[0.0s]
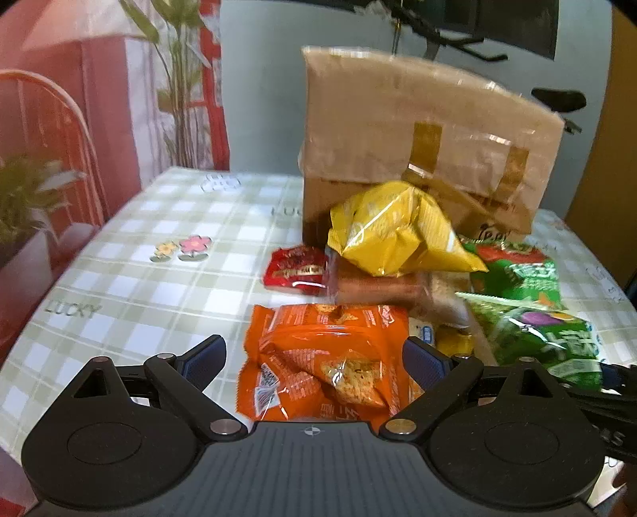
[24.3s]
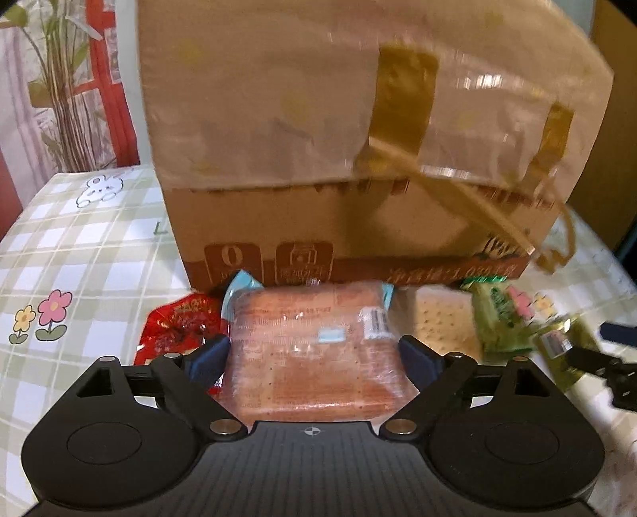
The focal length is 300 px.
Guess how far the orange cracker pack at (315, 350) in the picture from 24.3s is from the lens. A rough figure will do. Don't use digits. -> Fourteen centimetres
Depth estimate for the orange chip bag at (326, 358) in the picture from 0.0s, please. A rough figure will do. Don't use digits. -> Eighteen centimetres
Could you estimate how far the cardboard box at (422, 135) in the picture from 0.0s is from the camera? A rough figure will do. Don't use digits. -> Twenty-five centimetres
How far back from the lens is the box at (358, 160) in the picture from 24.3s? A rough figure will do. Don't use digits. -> Thirteen centimetres
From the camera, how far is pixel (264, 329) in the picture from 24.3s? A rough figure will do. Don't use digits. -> Fifteen centimetres
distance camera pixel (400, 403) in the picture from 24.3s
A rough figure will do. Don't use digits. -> Twelve centimetres
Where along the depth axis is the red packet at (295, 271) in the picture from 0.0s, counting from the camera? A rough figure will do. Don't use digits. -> Thirty-one centimetres
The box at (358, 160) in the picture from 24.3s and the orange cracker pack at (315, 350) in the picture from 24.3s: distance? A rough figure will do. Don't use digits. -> Nine centimetres
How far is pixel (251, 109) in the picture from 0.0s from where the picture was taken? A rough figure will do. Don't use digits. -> One hundred seven centimetres
